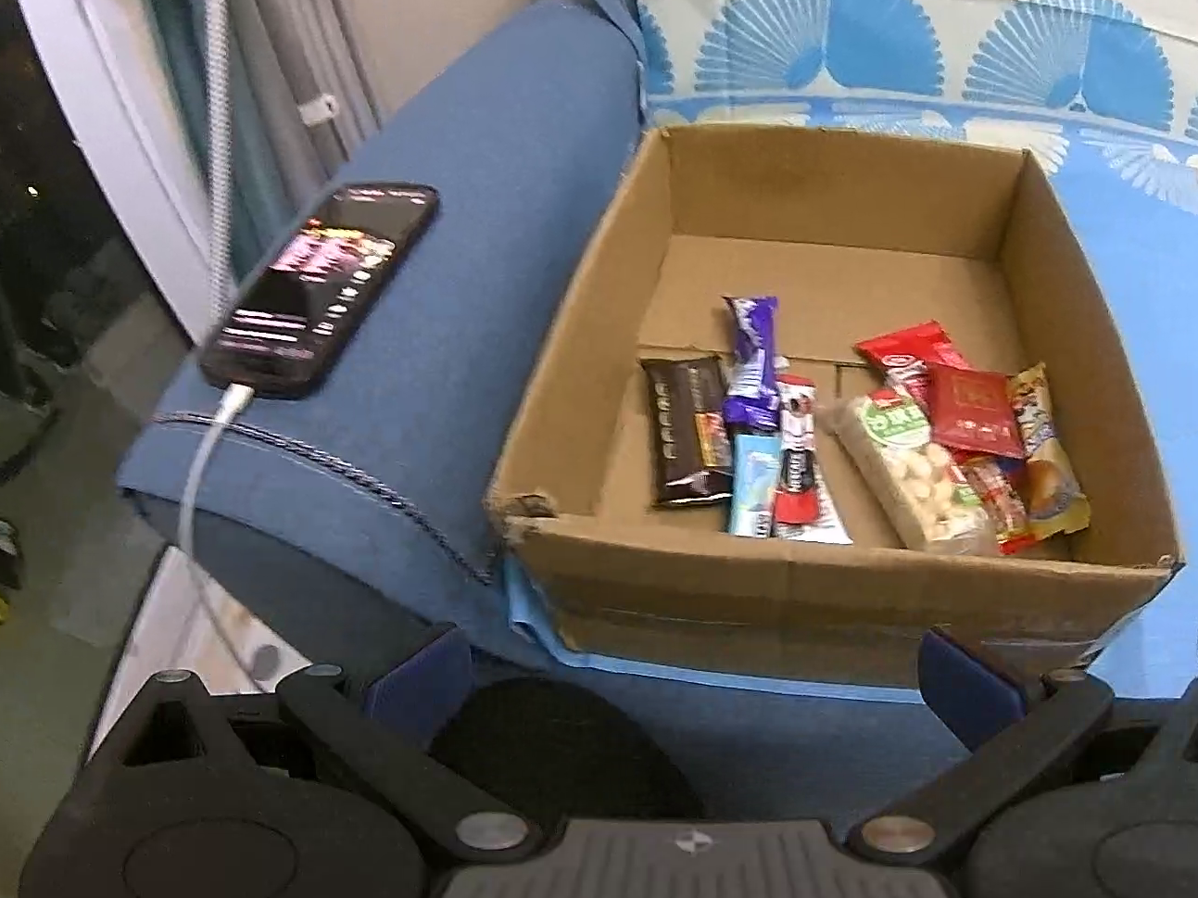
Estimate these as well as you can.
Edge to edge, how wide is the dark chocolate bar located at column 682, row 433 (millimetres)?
40 millimetres.
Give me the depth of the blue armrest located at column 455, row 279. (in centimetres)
33.8 centimetres.
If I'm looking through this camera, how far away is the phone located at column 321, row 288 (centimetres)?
29.3 centimetres.
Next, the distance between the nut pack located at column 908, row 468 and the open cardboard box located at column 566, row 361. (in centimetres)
17.8 centimetres.
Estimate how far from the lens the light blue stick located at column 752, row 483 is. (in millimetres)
353 millimetres.
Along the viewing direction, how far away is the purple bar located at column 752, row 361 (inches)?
15.4 inches.
